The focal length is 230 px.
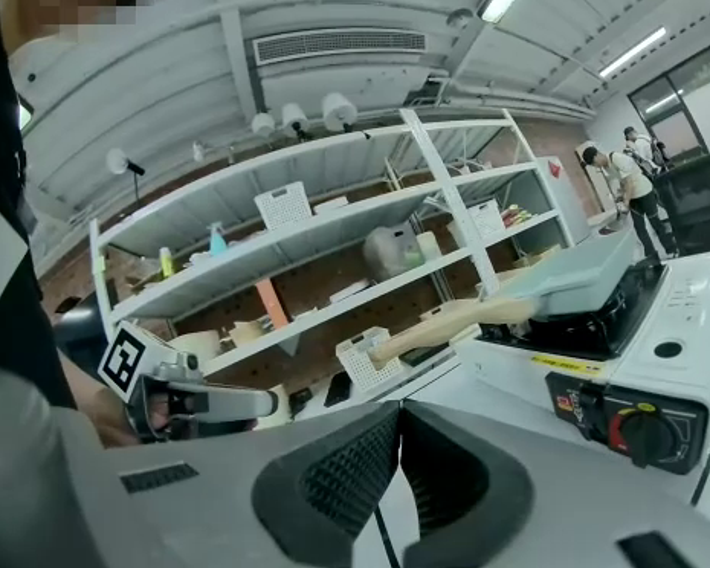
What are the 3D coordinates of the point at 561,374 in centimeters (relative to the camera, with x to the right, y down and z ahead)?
(17.4, 8.1, 14.2)

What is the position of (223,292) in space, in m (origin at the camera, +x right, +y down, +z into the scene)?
(-0.911, 0.055, 1.557)

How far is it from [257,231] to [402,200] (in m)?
1.07

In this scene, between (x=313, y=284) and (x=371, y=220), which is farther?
(x=313, y=284)

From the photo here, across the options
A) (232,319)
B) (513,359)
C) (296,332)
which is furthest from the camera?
(232,319)

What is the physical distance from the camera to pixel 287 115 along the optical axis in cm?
122.8

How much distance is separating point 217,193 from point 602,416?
1.58m

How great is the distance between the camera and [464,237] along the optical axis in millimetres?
1161

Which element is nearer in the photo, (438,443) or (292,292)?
(438,443)

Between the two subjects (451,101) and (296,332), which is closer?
(296,332)

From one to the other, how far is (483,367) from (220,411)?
0.32 m

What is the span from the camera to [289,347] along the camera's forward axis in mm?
1579

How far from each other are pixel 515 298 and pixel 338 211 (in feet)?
3.31

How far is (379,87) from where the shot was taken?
5.250 ft

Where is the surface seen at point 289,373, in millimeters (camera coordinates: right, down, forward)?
(-476, 621, 1591)

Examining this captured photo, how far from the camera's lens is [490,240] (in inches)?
47.09

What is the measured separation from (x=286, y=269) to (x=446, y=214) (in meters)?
1.35

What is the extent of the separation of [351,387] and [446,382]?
0.80 metres

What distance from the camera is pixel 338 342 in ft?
5.44

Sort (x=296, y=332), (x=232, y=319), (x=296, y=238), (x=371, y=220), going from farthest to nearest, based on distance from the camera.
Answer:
(x=232, y=319)
(x=371, y=220)
(x=296, y=238)
(x=296, y=332)

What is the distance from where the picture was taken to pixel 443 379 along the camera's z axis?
41.6cm

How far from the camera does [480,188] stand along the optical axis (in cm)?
158.5

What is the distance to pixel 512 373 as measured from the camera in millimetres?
217
